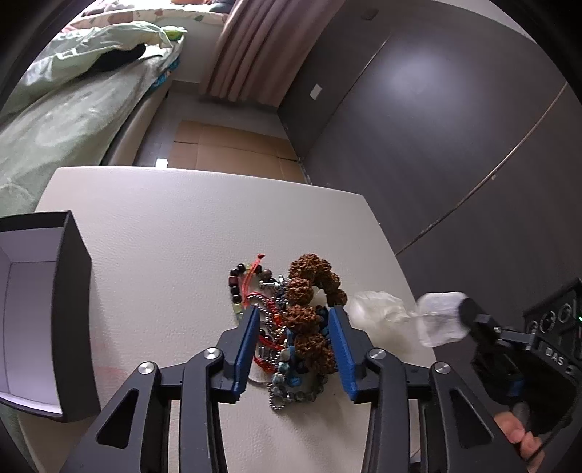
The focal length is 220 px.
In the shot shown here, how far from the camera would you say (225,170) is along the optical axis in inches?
34.86

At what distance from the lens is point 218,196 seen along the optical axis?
0.21 m

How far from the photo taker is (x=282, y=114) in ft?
4.47

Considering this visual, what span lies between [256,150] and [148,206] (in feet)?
3.34

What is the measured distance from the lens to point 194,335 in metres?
0.14

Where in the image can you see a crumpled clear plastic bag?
(378, 320)

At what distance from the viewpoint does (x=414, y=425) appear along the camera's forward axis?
0.16 m

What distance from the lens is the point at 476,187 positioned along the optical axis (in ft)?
1.37

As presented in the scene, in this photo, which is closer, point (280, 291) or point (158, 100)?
point (280, 291)

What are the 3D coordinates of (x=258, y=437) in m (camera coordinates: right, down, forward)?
(-0.023, 0.127, 0.114)

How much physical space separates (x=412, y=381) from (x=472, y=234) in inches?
22.48

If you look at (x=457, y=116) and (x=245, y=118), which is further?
(x=245, y=118)

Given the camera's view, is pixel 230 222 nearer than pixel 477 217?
Yes

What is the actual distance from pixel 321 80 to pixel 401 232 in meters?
0.98

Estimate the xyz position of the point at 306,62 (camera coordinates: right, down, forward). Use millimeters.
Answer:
(94, -1265, 1084)

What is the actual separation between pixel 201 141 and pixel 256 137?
0.33 m

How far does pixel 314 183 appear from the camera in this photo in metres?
1.05

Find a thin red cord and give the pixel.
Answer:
[248, 278]

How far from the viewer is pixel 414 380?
0.06 meters
